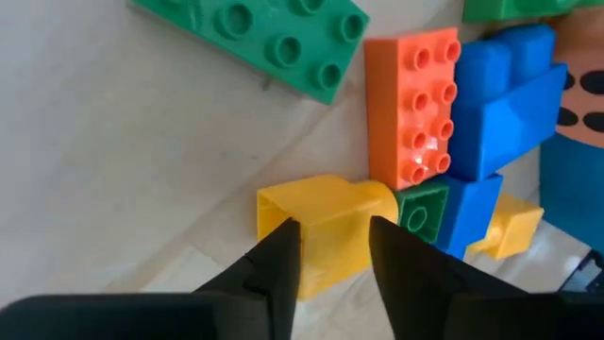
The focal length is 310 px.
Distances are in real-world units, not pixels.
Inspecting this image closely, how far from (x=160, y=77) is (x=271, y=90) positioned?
0.04 m

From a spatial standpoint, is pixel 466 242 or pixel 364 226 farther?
pixel 466 242

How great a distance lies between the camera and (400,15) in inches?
4.84

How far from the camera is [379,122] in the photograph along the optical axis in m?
0.13

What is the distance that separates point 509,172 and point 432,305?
0.21 metres

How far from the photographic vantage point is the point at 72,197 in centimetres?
8.9

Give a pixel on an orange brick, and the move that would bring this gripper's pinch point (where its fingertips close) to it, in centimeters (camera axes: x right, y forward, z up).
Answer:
(414, 104), offset (3.2, 0.6, 4.5)

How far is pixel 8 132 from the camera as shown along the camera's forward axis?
0.08 m

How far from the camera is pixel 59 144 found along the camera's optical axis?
8.3 centimetres

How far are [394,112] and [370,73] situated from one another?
1.9 centimetres

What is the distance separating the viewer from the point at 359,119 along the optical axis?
133 mm

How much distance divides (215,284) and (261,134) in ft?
0.20

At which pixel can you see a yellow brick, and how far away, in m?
[316, 222], 0.096 m

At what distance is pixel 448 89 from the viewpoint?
0.403 ft

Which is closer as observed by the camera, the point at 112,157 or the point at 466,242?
the point at 112,157

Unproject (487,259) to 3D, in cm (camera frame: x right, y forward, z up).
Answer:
(16.0, 26.5, -7.5)

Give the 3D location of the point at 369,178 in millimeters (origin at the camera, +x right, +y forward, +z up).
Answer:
(31, 146, -3)

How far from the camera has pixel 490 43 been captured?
12.5 cm

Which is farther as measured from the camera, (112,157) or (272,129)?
(272,129)
